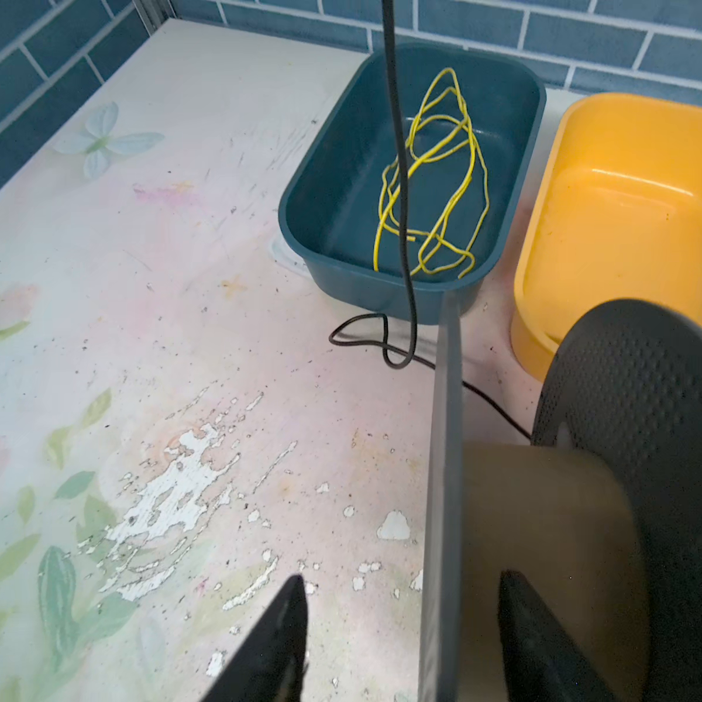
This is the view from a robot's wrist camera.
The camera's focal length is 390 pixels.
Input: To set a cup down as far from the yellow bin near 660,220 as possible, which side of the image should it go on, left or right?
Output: left
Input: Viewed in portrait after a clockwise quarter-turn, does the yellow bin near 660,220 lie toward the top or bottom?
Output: bottom
